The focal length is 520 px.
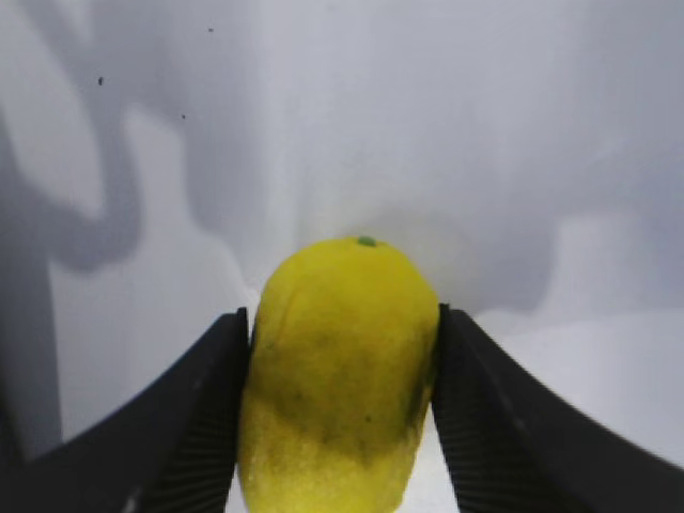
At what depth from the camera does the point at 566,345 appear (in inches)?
5.30

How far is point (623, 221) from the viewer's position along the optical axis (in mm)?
128

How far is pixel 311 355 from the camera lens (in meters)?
0.101

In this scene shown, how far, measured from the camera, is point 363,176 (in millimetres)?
144

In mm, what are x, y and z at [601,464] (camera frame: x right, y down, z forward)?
(31, 28, 64)

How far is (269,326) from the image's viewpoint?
0.106 metres

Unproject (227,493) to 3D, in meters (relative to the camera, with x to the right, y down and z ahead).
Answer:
(-0.023, 0.049, 0.102)

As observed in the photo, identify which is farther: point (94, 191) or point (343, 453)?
point (94, 191)

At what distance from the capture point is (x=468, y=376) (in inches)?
3.64

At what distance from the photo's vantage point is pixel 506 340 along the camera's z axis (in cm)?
13.8

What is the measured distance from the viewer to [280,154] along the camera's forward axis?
15.1 centimetres

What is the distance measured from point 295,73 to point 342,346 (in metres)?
0.083

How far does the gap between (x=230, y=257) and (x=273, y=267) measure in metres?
0.015

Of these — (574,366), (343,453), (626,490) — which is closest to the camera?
(626,490)

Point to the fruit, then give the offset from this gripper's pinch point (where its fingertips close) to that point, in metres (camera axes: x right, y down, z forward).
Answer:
(340,364), offset (0.000, -0.001, -0.020)

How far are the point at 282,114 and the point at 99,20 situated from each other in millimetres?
68

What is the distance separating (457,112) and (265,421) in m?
0.088

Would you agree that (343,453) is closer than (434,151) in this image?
Yes
